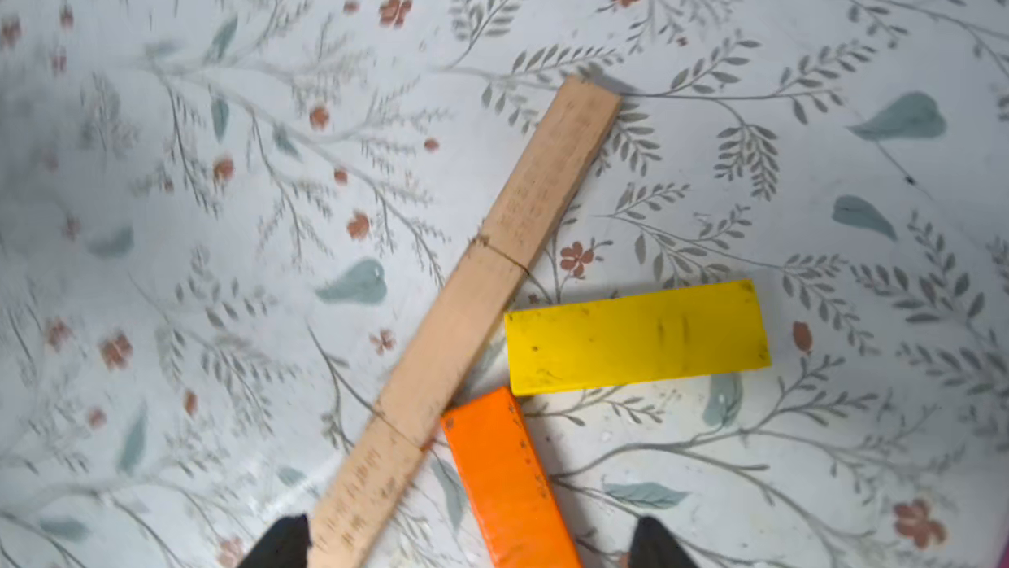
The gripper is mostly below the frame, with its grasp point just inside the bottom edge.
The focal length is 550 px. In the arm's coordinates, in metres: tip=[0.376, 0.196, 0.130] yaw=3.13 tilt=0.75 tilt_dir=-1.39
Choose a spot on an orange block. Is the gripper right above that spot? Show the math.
Orange block: at (524, 534)
Where the gripper would land: (528, 472)
Error right in the picture ≈ -0.002 m
Error up in the picture ≈ -0.020 m
Picture right, in the arm's axes = (cos(yaw), sin(yaw)) = (cos(3.13), sin(3.13)) = (-1.000, 0.012)
Picture up, in the arm's axes = (-sin(yaw), cos(yaw)) = (-0.012, -1.000)
Move = error right × picture right + error up × picture up = -0.002 × (-1.000, 0.012) + (-0.020) × (-0.012, -1.000) = (0.002, 0.020) m
New position = tip + move = (0.376, 0.196) + (0.002, 0.020) = (0.378, 0.216) m
Length of the move = √(0.002² + 0.020²) = 0.02010 m
Lined up (within 0.02 m)? 0.02010 ≥ 0.02, so no
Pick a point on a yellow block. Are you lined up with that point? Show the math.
Yellow block: at (637, 336)
Where the gripper would land: (528, 472)
Error right in the picture ≈ 0.040 m
Error up in the picture ≈ 0.044 m
Picture right, in the arm's axes = (cos(yaw), sin(yaw)) = (cos(3.13), sin(3.13)) = (-1.000, 0.012)
Picture up, in the arm's axes = (-sin(yaw), cos(yaw)) = (-0.012, -1.000)
Move = error right × picture right + error up × picture up = 0.040 × (-1.000, 0.012) + 0.044 × (-0.012, -1.000) = (-0.041, -0.044) m
New position = tip + move = (0.376, 0.196) + (-0.041, -0.044) = (0.335, 0.152) m
Length of the move = √((-0.041)² + (-0.044)²) = 0.060 m
Lined up (within 0.02 m)? 0.060 ≥ 0.02, so no
